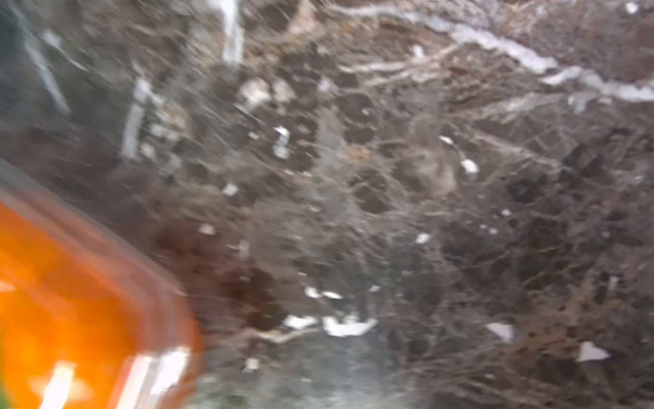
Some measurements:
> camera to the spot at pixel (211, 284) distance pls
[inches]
7.1 in
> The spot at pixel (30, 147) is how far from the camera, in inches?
10.1 in
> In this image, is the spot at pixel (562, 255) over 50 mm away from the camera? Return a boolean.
True
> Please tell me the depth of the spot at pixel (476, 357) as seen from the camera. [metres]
0.119 m
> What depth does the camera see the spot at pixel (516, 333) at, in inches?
4.5 in
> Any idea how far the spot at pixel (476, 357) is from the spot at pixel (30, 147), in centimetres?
26.4 cm
